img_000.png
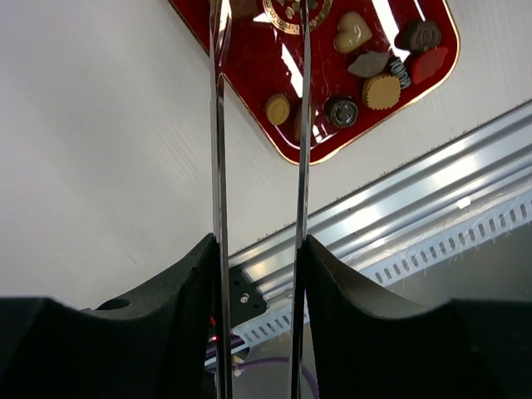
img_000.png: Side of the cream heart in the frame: right.
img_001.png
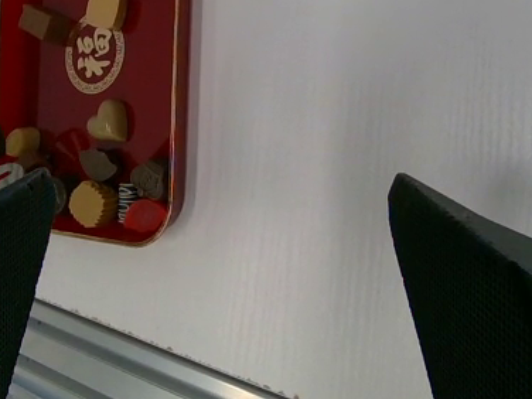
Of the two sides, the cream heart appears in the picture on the left.
